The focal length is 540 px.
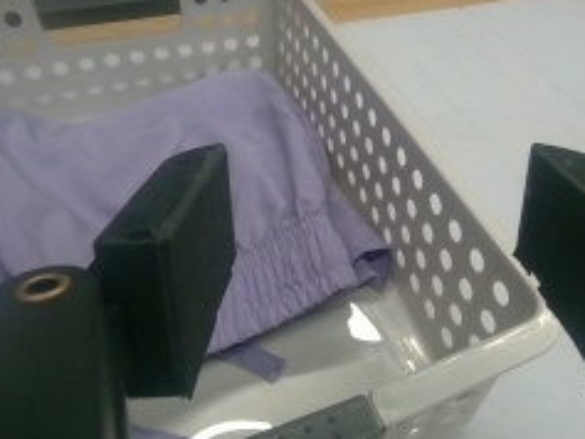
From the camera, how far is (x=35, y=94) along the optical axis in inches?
13.41

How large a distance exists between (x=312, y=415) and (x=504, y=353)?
0.054m

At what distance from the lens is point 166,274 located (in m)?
0.078

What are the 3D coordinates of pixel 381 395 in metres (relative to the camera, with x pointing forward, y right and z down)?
(0.133, 0.023, 0.045)

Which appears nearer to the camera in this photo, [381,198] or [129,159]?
[381,198]

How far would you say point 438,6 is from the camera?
1.729ft

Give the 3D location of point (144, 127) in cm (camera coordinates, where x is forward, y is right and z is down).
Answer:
(29.8, -7.9, -5.0)

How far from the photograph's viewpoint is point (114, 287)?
0.259 feet

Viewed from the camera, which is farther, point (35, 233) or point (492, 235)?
point (35, 233)

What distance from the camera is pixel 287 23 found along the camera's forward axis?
0.327 m

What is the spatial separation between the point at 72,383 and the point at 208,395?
17.1 cm

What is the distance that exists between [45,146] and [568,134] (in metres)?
0.314

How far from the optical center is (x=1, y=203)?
227mm

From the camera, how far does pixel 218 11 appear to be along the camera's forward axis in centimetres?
34.2

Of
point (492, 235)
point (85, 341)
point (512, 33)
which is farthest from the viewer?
point (512, 33)

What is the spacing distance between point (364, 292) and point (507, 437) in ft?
0.290

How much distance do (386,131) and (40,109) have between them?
22.9cm

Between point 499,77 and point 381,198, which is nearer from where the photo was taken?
point 381,198

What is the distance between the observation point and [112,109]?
36.0 centimetres

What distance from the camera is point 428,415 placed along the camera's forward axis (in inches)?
7.01

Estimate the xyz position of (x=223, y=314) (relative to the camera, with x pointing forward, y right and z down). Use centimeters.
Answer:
(22.2, -2.7, 3.9)

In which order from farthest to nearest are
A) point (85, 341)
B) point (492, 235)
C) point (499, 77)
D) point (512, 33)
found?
1. point (512, 33)
2. point (499, 77)
3. point (492, 235)
4. point (85, 341)

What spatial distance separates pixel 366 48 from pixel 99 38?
0.651 ft
